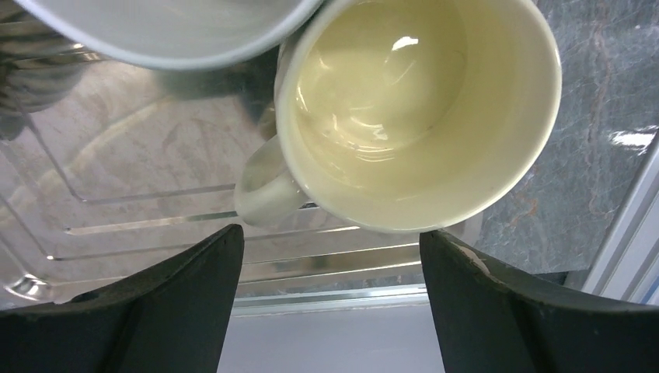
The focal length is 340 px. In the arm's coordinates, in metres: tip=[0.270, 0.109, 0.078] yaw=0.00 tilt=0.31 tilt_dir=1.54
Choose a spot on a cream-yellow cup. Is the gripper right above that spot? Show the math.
Cream-yellow cup: at (420, 109)
Where the gripper would land: (329, 156)
Error right in the image ≈ 0.051 m
Error up in the image ≈ 0.031 m
Image right, in the arm's axes = (cos(yaw), sin(yaw)) = (cos(0.00), sin(0.00)) = (1.000, 0.000)
Image up, in the arm's axes = (-sin(yaw), cos(yaw)) = (0.000, 1.000)
Move = error right × image right + error up × image up = 0.051 × (1.000, 0.000) + 0.031 × (0.000, 1.000) = (0.051, 0.031) m
Goal = tip + move = (0.270, 0.109) + (0.051, 0.031) = (0.321, 0.140) m
Distance to move = √(0.051² + 0.031²) = 0.060 m
Lined up (within 0.02 m)? 0.060 ≥ 0.02, so no
